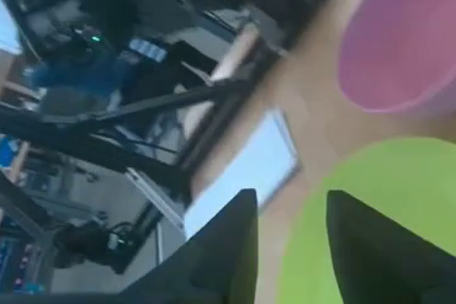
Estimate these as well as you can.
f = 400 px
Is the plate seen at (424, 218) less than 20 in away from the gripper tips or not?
yes

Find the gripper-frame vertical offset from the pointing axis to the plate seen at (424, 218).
down by 4.4 in

